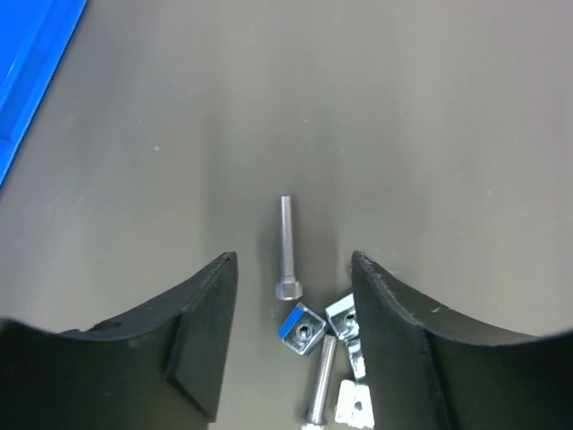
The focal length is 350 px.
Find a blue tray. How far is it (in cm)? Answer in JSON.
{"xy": [37, 27], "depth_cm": 15.1}
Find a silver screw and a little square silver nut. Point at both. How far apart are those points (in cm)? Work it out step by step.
Silver screw: pixel (289, 288), depth ≈ 17.1 cm
Little square silver nut: pixel (303, 329), depth ≈ 16.8 cm
Offset in the image plane ≈ 2.0 cm
Depth offset = 17.1 - 16.8 = 0.3 cm
Straight-line distance = √(offset in the image plane² + depth offset²) = √(2.0² + 0.3²) = 2.0 cm
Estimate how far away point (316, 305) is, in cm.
17.1
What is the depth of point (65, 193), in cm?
17.3
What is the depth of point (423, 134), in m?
0.173
